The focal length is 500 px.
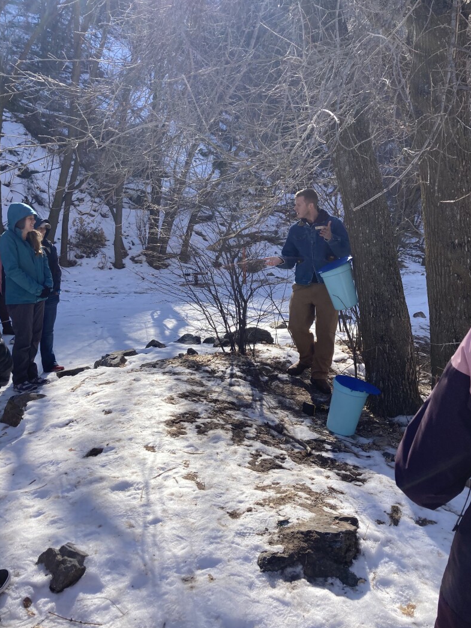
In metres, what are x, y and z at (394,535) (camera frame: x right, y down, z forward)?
(0.83, 1.16, 2.64)

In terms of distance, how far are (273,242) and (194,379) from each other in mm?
5337

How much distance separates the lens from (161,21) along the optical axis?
429cm

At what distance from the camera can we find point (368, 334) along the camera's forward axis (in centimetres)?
440

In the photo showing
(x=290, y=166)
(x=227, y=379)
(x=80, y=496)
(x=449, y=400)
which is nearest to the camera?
(x=449, y=400)

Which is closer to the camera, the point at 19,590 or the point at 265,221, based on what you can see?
the point at 19,590

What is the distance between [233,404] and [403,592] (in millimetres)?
2043

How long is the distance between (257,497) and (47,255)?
144 inches

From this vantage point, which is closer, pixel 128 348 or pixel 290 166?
pixel 290 166

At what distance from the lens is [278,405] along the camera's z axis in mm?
4242

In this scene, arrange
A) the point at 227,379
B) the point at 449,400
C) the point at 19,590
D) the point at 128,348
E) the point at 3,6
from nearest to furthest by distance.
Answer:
1. the point at 449,400
2. the point at 19,590
3. the point at 227,379
4. the point at 128,348
5. the point at 3,6

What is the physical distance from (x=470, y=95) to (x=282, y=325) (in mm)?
4724

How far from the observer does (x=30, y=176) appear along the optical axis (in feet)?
49.9

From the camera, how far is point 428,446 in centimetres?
116

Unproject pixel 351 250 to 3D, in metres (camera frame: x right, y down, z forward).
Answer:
(1.02, -0.56, 4.35)

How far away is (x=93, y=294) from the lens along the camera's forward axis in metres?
11.4

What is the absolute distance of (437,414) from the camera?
115 centimetres

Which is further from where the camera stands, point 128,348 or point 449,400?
point 128,348

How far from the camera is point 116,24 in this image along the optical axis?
4701 millimetres

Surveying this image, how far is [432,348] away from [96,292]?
30.3 ft

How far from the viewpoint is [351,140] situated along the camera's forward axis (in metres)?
4.03

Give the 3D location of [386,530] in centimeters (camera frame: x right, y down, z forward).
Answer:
(80, 115, 267)

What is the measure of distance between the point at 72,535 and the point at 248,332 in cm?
395
